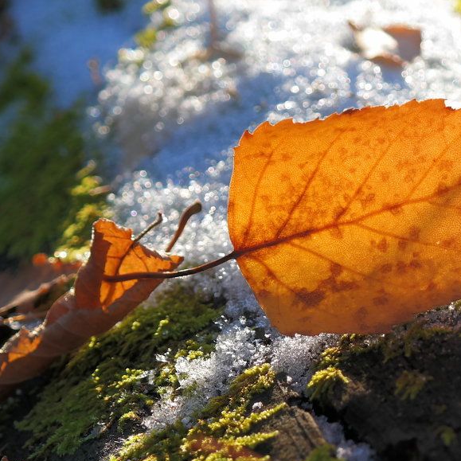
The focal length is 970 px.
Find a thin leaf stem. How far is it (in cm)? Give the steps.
Location: (173, 273)
Opposite edges: (104, 281), (240, 255)
Apparent span = sqrt((240 - 104)^2 + (281 - 255)^2) = 138 px
Actual span ≈ 2.1 cm
Distance = focal length * actual span / apparent span = 970 * 2.1 / 138 = 14.8 cm
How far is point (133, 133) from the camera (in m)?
0.201
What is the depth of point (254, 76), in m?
0.201
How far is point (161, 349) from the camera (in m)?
0.153
